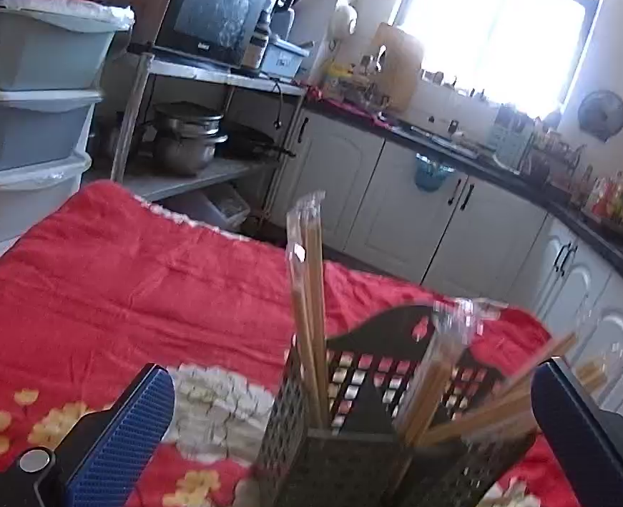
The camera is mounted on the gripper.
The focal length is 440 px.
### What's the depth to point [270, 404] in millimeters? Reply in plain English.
365 mm or so.

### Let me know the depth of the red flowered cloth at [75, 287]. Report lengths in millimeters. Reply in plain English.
412 mm.

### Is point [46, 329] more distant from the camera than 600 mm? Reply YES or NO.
NO

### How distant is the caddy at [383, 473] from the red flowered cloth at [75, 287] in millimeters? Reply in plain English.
~347 mm

